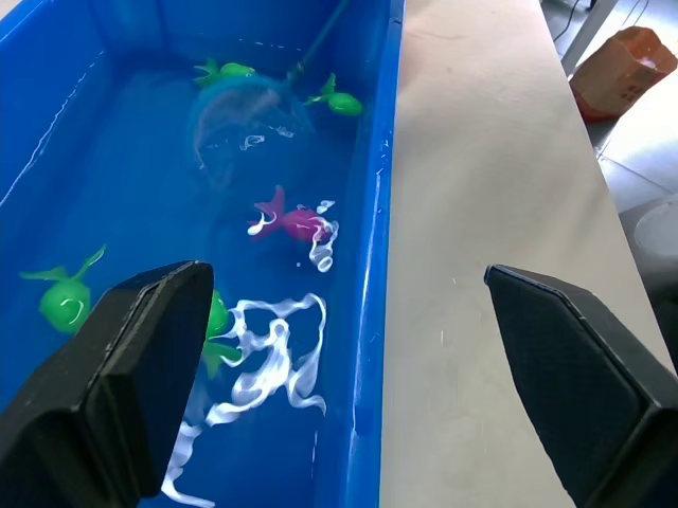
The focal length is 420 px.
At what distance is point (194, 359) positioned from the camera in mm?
89

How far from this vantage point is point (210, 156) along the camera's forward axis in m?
0.20

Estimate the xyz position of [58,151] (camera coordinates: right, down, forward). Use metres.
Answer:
(-0.132, -0.050, 0.195)

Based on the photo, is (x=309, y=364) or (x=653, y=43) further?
(x=653, y=43)

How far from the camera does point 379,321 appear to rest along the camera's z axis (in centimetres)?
10.2

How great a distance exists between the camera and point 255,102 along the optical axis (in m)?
0.21

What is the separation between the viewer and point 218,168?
19.9 centimetres

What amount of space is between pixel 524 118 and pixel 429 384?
0.714 ft

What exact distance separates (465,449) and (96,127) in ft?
0.74

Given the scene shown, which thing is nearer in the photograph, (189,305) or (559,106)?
(189,305)

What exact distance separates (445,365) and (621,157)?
1345 mm

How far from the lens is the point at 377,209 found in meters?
0.13

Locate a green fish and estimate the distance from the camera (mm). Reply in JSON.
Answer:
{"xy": [65, 300], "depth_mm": 147}

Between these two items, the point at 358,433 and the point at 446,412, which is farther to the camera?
the point at 446,412

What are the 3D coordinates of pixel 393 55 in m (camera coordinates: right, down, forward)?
(0.025, -0.090, 0.186)

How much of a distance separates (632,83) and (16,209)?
140.6cm

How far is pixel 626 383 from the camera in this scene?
5.8 cm

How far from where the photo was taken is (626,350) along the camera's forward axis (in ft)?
0.20

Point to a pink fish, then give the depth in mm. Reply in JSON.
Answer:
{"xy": [293, 222], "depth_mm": 184}
